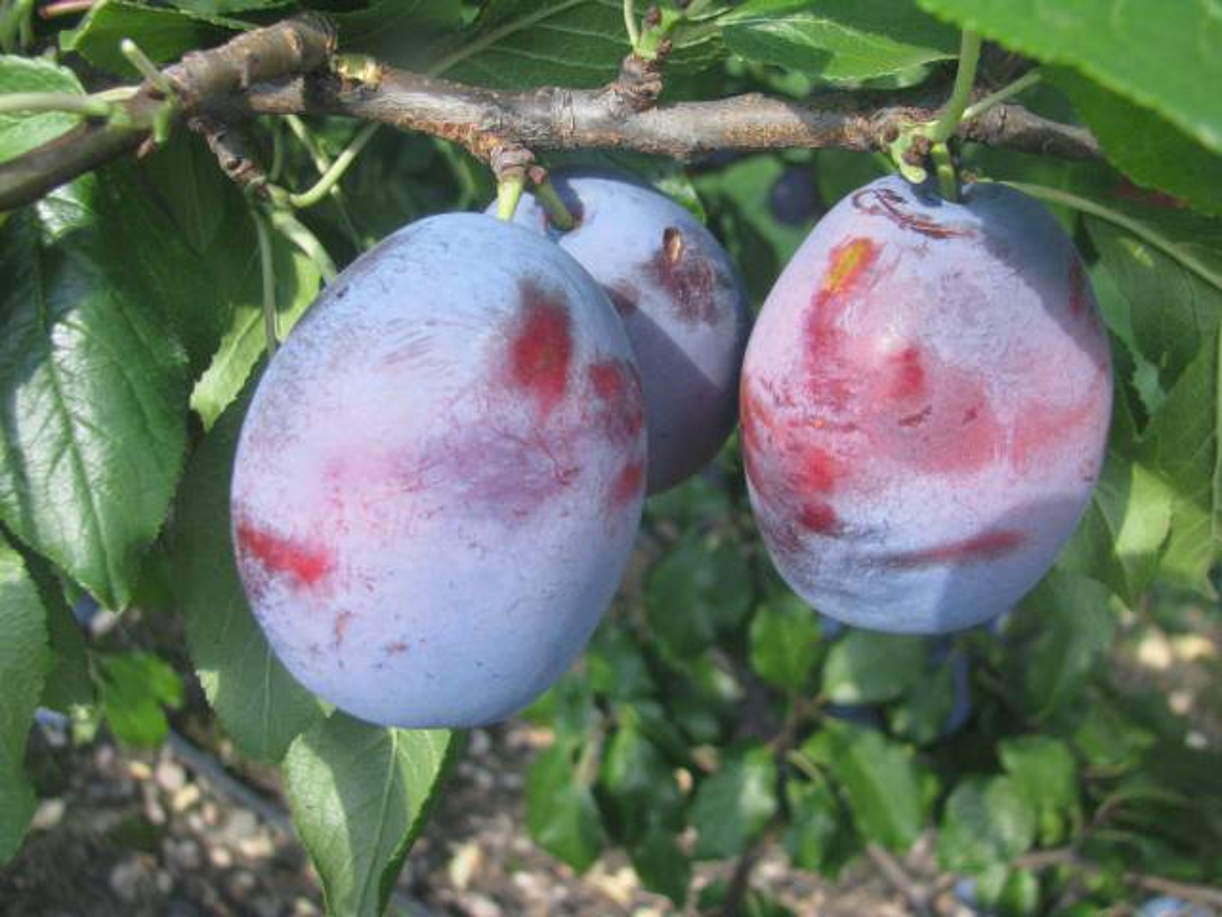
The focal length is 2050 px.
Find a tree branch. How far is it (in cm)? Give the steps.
Position in the image: (646, 125)
Opposite edges: (218, 102), (1096, 148)
Span in the image = sqrt((1096 - 218)^2 + (148 - 102)^2) = 879 px
Actual span ≈ 9.8 cm
Depth = focal length * actual span / span in the image = 2050 * 9.8 / 879 = 22.9 cm
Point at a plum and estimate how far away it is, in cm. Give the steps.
Position in the image: (442, 474)
Opposite edges: (380, 723), (503, 222)
Span in the image = sqrt((503 - 380)^2 + (723 - 222)^2) = 516 px
Actual span ≈ 5.2 cm
Depth = focal length * actual span / span in the image = 2050 * 5.2 / 516 = 20.7 cm
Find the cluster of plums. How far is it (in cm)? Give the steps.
Position in the image: (636, 386)
Opposite edges: (231, 509), (1102, 348)
Span in the image = sqrt((1102 - 231)^2 + (509 - 348)^2) = 886 px
Actual span ≈ 9.4 cm
Depth = focal length * actual span / span in the image = 2050 * 9.4 / 886 = 21.7 cm
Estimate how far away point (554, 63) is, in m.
0.258
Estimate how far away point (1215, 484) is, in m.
0.261
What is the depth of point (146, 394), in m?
0.233
